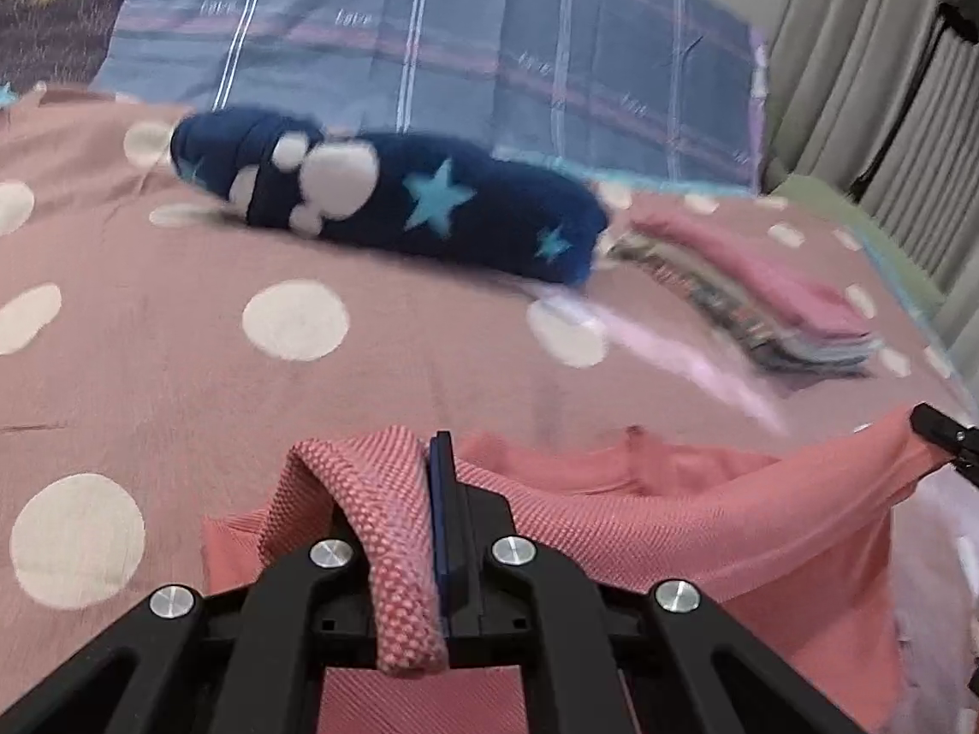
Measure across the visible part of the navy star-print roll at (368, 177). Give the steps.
Real span ≈ 9.8 cm
Opposite edges: (355, 247), (377, 131)
Span in pixels = √((377 - 355)² + (247 - 131)²) = 118 px
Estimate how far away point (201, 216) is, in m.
0.43
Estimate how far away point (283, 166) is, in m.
0.40
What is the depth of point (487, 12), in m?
0.89
